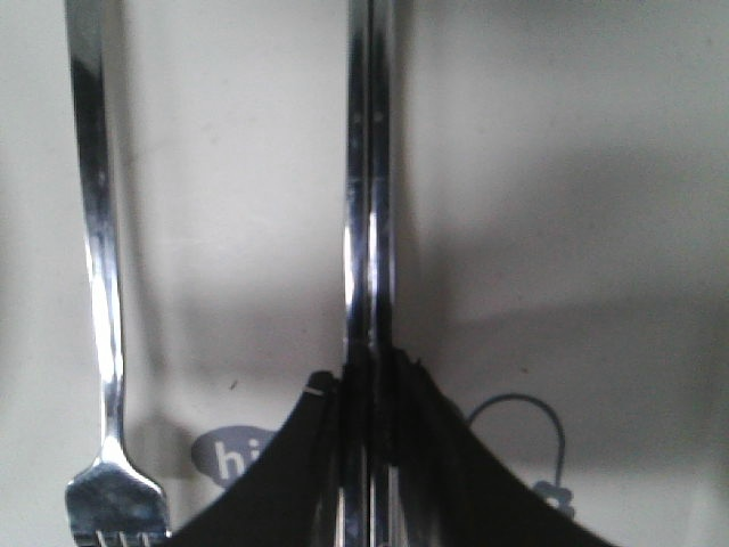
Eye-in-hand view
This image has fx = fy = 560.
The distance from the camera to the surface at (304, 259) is 12.7 centimetres.
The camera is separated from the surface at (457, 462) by 7.9 centimetres.
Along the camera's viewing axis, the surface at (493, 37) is 11.4 centimetres out.
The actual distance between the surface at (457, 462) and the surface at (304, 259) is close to 6.2 centimetres.
